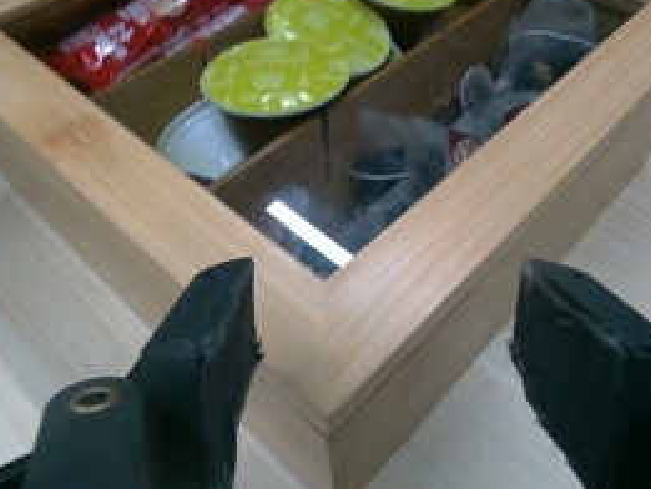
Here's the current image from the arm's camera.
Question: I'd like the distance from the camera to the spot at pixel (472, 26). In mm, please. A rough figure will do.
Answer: 228 mm

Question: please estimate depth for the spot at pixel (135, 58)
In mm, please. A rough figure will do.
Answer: 223 mm

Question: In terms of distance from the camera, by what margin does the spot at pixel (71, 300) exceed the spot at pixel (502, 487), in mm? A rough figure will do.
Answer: 56 mm

